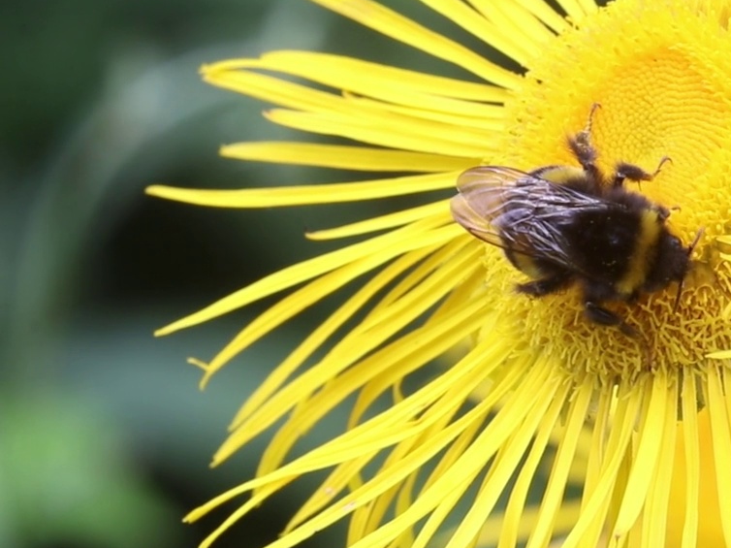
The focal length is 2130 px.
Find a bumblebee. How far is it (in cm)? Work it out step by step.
Position in the image: (576, 228)
Edges: (457, 183), (687, 271)
Size in the image = sqrt((687 - 457)**2 + (271 - 183)**2) = 246 px
Physical size ~ 1.8 cm
Distance = focal length * physical size / size in the image = 2130 * 1.8 / 246 = 15.6 cm
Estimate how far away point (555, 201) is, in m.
0.16
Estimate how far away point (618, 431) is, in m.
0.16
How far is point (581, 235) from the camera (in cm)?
15.6
